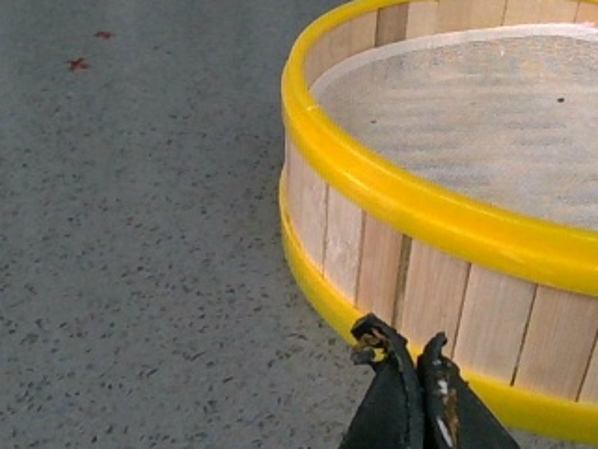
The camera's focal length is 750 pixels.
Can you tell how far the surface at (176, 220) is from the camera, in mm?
That's 291 mm.

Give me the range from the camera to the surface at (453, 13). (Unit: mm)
About 344 mm.

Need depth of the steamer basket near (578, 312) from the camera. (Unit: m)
Depth: 0.182 m.

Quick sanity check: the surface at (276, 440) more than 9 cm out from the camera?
Yes

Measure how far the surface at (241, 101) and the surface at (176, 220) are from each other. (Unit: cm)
I'd say 11.1 cm.

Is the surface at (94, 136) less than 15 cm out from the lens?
No

